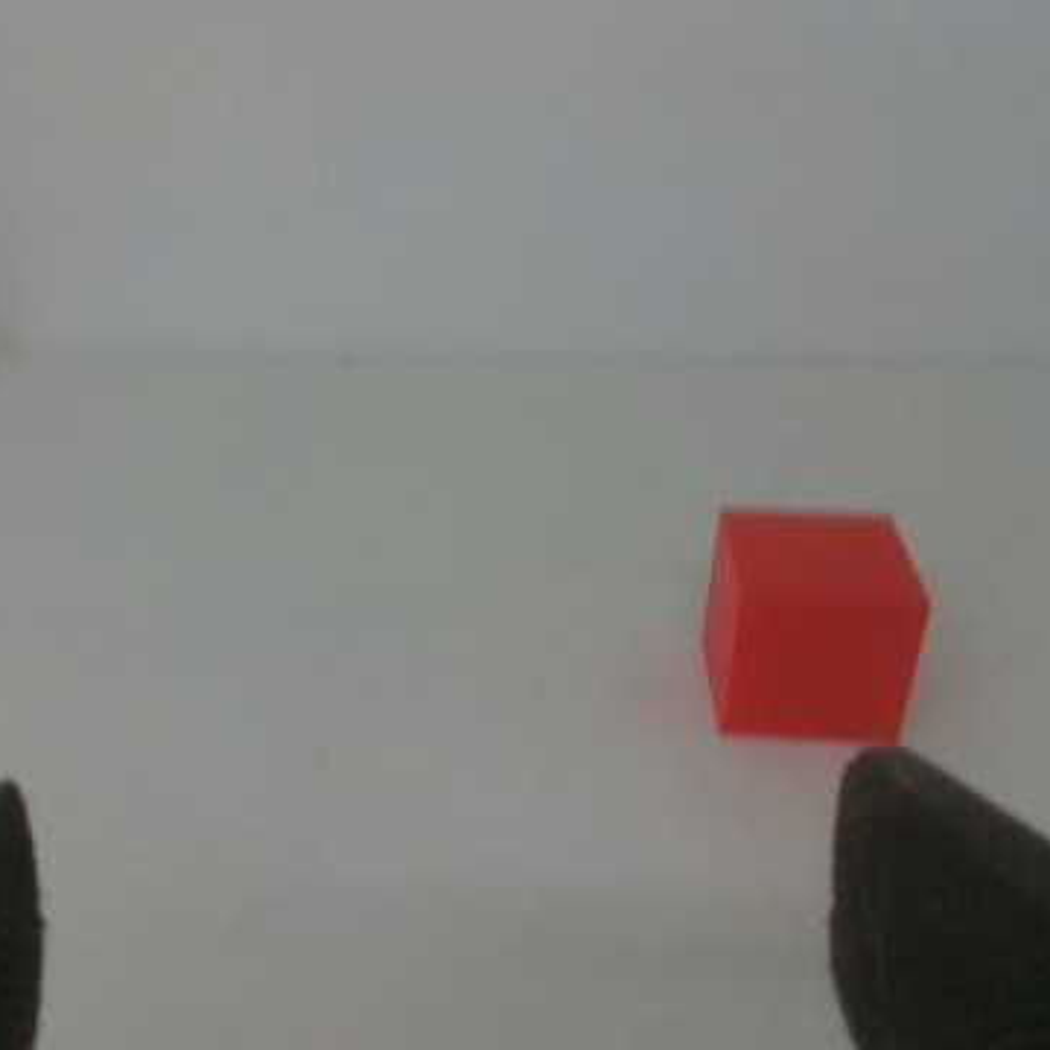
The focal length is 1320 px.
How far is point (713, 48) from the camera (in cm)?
56.9
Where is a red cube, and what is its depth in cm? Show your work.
Position in the image: (818, 613)
Endpoints: (809, 737), (822, 516)
Span in the image = √((822 - 809)² + (737 - 516)²) = 221 px
True span ≈ 6.7 cm
Depth = focal length × true span / span in the image = 1320 × 6.7 / 221 = 40.0 cm
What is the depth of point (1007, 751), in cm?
39.0
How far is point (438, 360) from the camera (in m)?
0.64
